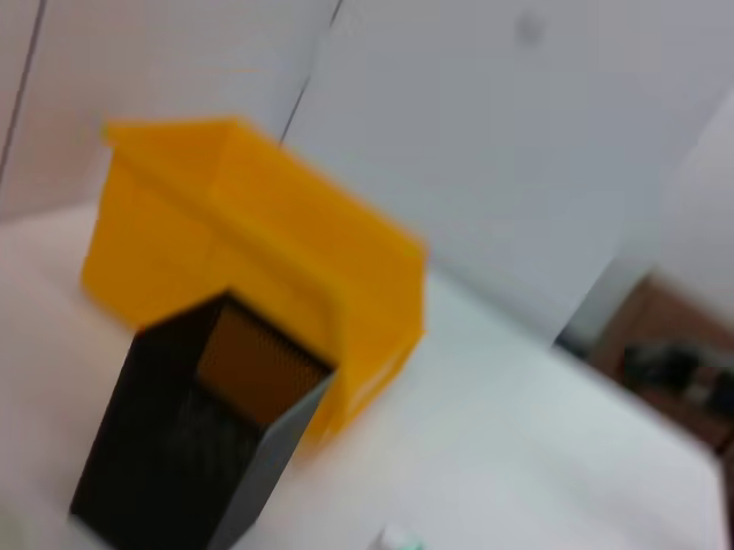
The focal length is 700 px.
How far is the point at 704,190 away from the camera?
2.502 meters

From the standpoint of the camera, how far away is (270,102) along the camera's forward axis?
77.9cm

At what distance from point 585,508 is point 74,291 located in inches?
16.30

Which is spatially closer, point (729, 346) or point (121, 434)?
point (121, 434)

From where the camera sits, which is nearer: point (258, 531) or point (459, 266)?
point (258, 531)

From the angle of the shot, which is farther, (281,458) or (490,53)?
(490,53)

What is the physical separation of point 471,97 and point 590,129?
130 millimetres

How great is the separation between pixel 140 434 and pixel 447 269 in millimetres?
571

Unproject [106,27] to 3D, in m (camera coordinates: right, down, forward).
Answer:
(-0.179, -0.171, 0.487)

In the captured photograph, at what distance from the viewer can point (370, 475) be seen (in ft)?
1.525

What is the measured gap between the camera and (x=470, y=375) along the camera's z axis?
0.644 metres

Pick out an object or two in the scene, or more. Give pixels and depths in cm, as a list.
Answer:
- yellow bin (264, 251): 40.1 cm
- pen holder (194, 459): 29.8 cm

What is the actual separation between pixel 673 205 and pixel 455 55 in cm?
204.7

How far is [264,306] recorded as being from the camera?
0.413m

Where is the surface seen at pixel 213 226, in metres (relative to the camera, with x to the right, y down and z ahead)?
(-0.090, -0.029, 0.413)

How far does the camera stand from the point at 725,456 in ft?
7.615

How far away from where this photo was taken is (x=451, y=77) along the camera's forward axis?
0.772 metres

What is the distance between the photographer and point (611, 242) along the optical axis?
2.515 feet
